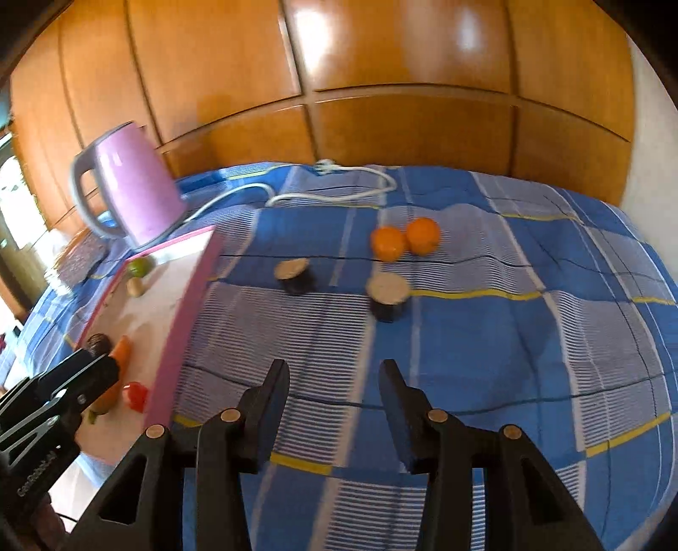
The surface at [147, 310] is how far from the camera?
10 inches.
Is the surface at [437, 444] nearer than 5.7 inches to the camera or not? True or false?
True.
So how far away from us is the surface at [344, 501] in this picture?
5 inches.
